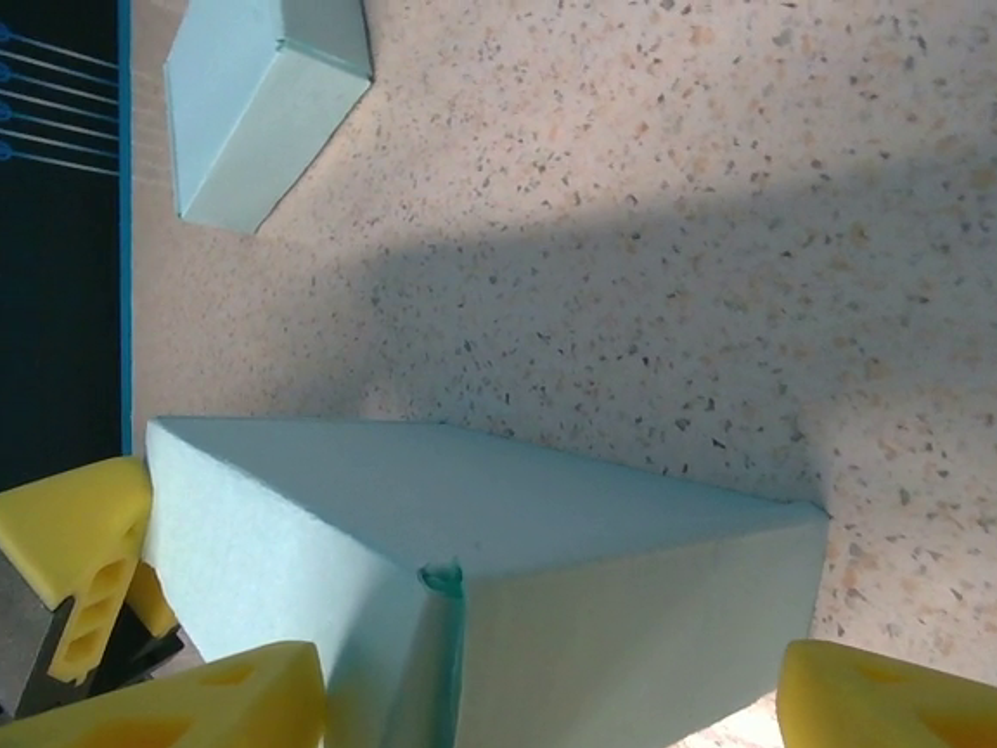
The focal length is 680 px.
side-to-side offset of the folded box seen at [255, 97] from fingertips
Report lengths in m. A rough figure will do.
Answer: left by 0.13 metres
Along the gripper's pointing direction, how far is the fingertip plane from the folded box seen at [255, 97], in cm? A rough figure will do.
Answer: 26 centimetres
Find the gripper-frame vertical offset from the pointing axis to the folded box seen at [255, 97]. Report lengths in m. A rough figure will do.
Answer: up by 0.07 metres
